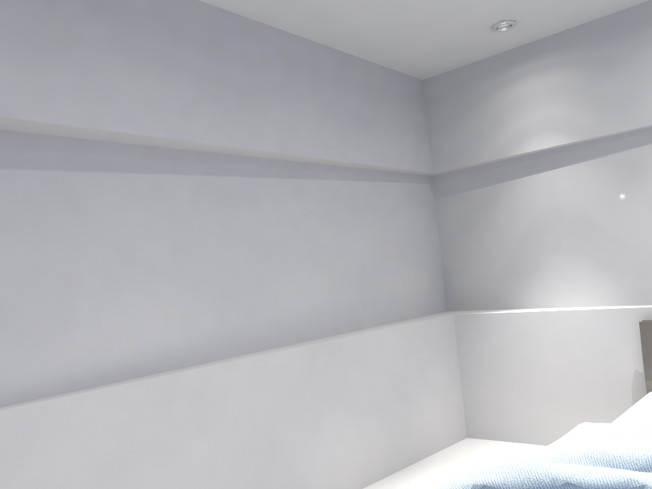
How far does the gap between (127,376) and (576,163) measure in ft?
10.2

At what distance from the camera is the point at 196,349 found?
2834mm

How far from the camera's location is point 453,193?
4463 millimetres

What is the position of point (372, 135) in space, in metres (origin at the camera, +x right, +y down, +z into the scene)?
(0.32, -0.75, 3.90)

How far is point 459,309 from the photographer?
4.46 m

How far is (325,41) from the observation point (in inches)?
140

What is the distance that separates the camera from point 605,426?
8.12ft

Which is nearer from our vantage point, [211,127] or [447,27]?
[211,127]

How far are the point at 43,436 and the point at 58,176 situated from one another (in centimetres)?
107

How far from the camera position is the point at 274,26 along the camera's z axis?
328 cm

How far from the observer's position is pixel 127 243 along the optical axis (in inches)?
103

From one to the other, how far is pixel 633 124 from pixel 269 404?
277cm

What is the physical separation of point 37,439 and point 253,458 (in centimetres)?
106

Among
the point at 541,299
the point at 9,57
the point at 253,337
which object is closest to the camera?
the point at 9,57

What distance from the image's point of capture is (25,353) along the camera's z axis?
2.27 metres

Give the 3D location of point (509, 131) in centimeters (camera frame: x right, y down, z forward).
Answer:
(131, -81, 403)

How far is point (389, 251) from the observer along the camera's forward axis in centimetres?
408

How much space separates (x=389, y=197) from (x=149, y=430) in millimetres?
2364

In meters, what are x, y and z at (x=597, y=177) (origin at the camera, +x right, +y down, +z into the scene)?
(1.79, -0.44, 3.72)

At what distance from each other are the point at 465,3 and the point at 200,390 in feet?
8.39

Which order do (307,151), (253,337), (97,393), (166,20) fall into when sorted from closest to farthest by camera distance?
(97,393)
(166,20)
(253,337)
(307,151)

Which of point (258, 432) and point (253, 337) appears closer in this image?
point (258, 432)

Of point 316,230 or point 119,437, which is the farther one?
point 316,230
